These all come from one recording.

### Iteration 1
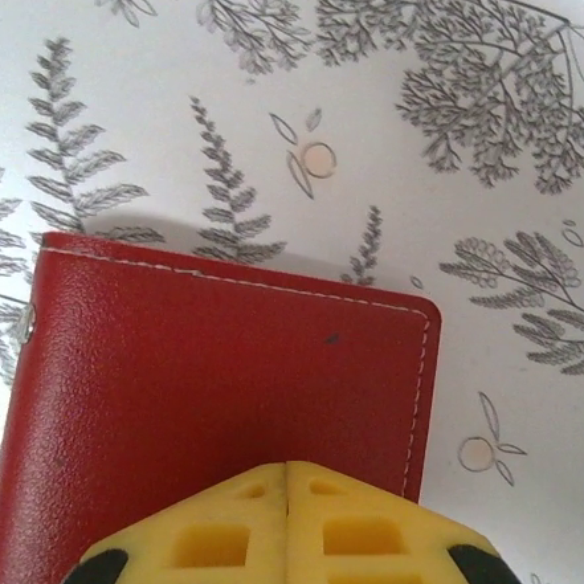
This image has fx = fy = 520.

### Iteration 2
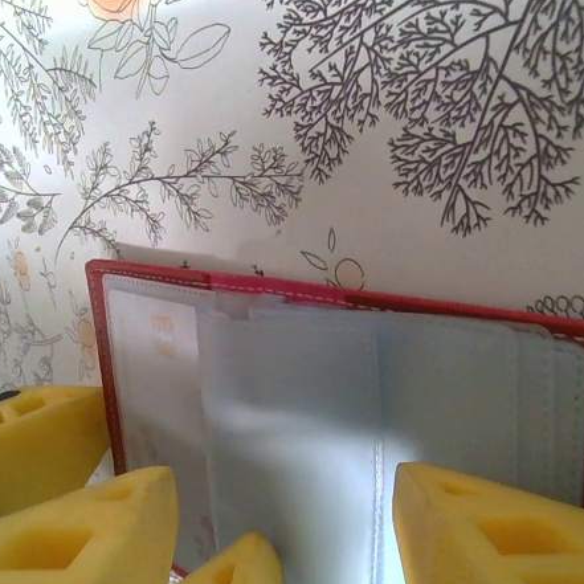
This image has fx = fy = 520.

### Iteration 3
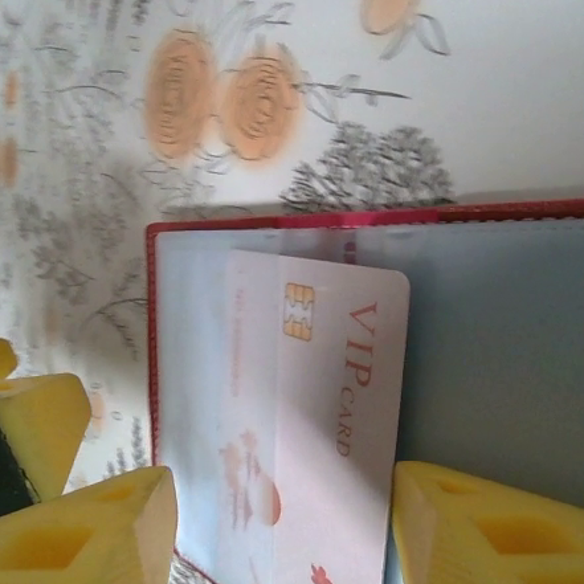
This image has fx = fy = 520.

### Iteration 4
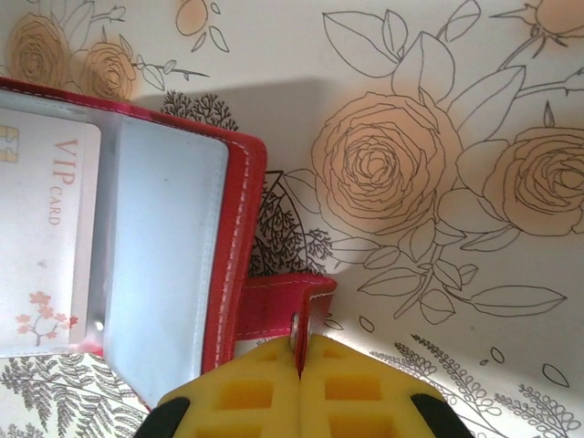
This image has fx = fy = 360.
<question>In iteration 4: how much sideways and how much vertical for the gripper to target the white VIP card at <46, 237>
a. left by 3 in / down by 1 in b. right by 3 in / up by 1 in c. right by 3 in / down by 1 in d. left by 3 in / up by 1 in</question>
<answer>d.</answer>
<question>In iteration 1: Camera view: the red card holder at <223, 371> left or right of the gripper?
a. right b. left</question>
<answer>b.</answer>
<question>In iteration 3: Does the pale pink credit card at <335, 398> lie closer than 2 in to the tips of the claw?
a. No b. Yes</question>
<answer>b.</answer>
